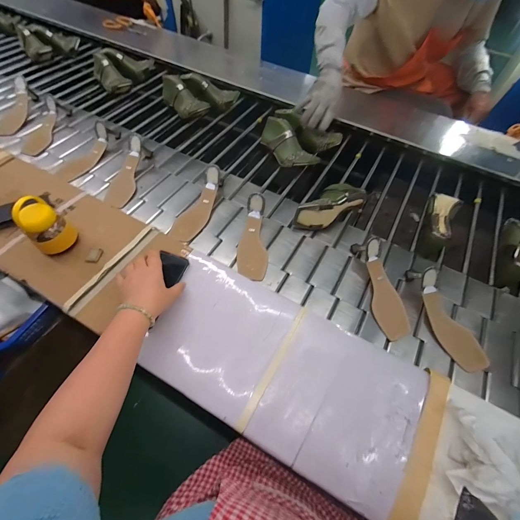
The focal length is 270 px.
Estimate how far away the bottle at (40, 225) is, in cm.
56.5
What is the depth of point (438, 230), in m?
0.680
